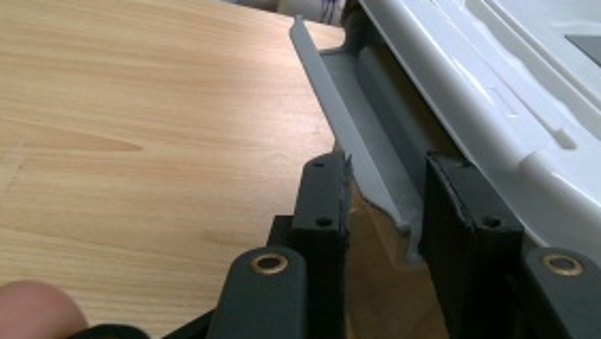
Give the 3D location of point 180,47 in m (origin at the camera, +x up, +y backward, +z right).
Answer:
(0.083, -0.324, -0.081)

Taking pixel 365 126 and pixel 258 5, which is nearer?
pixel 365 126

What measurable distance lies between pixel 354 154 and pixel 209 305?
110 millimetres

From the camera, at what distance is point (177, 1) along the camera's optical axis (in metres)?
0.372

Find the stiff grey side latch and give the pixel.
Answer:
(363, 124)

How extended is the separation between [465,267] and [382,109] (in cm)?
6.8

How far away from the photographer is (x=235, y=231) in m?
0.222

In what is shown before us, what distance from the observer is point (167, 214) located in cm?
21.9

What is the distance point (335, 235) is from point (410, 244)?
27mm

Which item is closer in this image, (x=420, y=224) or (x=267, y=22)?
(x=420, y=224)

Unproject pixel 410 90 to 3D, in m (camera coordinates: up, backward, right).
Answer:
(0.022, -0.129, 0.031)

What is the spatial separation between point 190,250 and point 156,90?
11.8 cm

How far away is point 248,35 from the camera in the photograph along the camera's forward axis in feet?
1.190

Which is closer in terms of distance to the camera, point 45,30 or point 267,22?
point 45,30

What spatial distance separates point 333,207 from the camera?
0.268 ft

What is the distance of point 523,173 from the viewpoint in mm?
84

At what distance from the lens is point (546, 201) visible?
8.1 centimetres

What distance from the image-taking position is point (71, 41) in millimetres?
296
